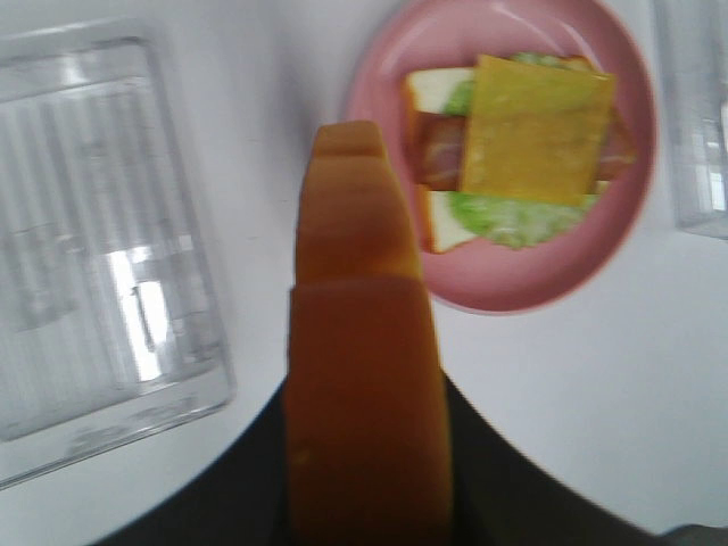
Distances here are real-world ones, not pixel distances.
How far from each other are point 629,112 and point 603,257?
0.319ft

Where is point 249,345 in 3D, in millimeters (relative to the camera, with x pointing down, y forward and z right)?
(58, 335, -67)

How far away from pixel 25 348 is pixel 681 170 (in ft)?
1.439

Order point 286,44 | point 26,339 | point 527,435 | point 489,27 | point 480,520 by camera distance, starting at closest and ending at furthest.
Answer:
1. point 480,520
2. point 26,339
3. point 286,44
4. point 489,27
5. point 527,435

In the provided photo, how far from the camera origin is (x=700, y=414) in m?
0.435

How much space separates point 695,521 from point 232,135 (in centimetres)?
44.8

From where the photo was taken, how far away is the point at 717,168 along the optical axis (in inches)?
16.48

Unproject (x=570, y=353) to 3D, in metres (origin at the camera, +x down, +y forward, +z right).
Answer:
(0.074, 0.397, 0.147)

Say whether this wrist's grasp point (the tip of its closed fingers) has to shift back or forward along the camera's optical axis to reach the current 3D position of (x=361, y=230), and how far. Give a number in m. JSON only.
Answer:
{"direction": "back", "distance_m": 0.040}

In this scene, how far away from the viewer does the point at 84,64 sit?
0.999 feet

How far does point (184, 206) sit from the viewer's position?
0.320 meters

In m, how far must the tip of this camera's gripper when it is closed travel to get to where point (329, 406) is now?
0.059

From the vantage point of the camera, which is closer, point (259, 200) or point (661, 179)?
point (259, 200)

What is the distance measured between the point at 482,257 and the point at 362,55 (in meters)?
0.148

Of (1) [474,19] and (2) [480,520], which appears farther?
(1) [474,19]

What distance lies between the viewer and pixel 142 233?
0.315 metres

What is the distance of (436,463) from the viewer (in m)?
0.064

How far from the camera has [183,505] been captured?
6.7 cm

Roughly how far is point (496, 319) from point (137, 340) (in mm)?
226

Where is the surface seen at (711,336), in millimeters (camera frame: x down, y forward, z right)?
(67, 433, 267)

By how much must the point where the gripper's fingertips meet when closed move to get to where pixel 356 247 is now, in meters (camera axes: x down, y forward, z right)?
(-0.032, -0.042, -0.001)

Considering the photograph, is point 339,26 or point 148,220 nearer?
point 148,220

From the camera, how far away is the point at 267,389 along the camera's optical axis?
0.340 m

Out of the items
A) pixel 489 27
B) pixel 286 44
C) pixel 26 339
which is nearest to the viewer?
pixel 26 339

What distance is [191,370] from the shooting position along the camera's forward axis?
0.326 meters

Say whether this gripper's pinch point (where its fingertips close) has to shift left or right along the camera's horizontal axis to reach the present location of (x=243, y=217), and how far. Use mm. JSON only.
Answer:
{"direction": "left", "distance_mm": 69}
